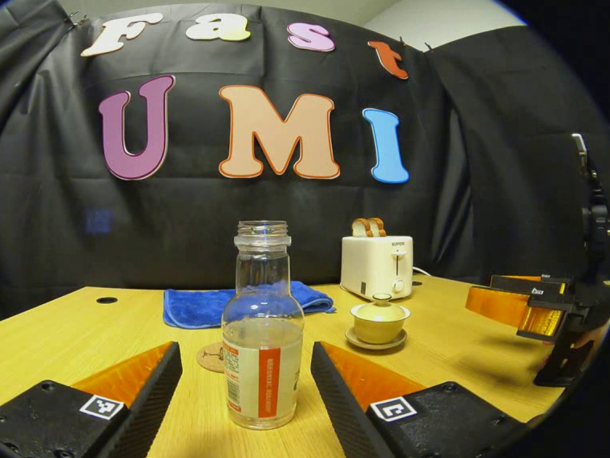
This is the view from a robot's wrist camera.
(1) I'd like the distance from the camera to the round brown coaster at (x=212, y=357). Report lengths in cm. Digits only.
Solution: 29.6
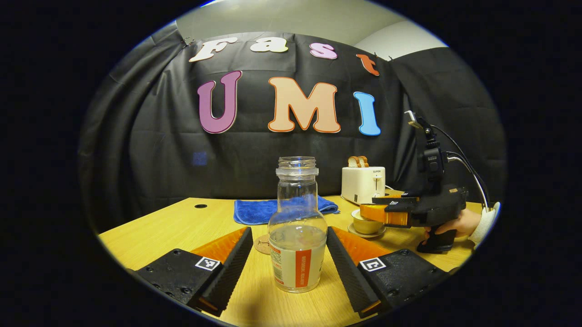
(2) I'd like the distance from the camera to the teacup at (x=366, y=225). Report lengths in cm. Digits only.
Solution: 25.2
